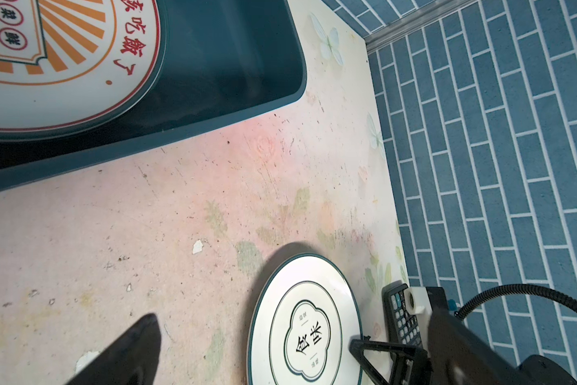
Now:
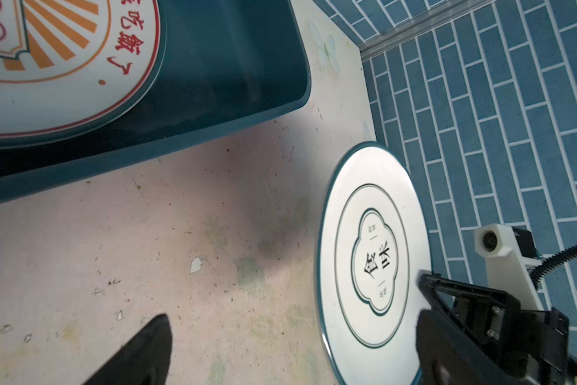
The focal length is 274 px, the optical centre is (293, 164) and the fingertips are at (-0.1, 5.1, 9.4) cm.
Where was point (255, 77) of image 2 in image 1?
[254, 73]
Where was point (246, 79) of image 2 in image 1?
[245, 75]
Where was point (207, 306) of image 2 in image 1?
[208, 284]
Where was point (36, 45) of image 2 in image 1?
[52, 51]
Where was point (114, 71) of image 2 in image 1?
[120, 72]
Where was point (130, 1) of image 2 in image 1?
[133, 8]
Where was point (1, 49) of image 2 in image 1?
[24, 56]
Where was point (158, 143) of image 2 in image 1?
[157, 136]
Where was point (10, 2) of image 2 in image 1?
[30, 15]
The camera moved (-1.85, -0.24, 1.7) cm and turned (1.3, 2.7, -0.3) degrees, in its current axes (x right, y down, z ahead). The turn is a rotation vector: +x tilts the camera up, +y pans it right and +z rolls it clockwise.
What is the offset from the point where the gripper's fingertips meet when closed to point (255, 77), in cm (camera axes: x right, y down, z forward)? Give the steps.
In image 1: (254, 73)
Lens distortion: small
Without the rotation = (254, 73) rotated by (-1.3, -2.7, 0.3) degrees = (242, 79)
Parallax in x = 242 − 255 = -13 px
Pixels from centre = 242 − 293 = -51 px
Depth = (focal length × move right − pixels from centre × move ahead) ÷ parallax = (274 × (-1.85) − (-51) × 1.7) ÷ (-13) = (-506.9 − (-86.7)) ÷ (-13) = -420.2 ÷ (-13) = 32.3 cm
Right of the camera ≈ -4.5 cm
Down from the camera ≈ -9.6 cm
From the fingertips = (right, down, depth) − fingertips = (-4.5, -9.6, 32.3) − (-0.1, 5.1, 9.4) = (-4.4, -14.7, 22.9) cm
Between the fingers? no
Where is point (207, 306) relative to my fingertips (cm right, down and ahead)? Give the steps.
In image 1: (208, 284)
Lens distortion: small
Without the rotation = (208, 284) rotated by (-1.3, -2.7, 0.3) degrees = (192, 293)
Parallax in x = 192 − 207 = -15 px
Pixels from centre = 192 − 293 = -101 px
Depth = (focal length × move right − pixels from centre × move ahead) ÷ parallax = (274 × (-1.85) − (-101) × 1.7) ÷ (-15) = (-506.9 − (-171.7)) ÷ (-15) = -335.2 ÷ (-15) = 22.3 cm
Right of the camera ≈ -6.9 cm
Down from the camera ≈ 10.7 cm
From the fingertips = (right, down, depth) − fingertips = (-6.9, 10.7, 22.3) − (-0.1, 5.1, 9.4) = (-6.8, 5.6, 12.9) cm
Between the fingers? no
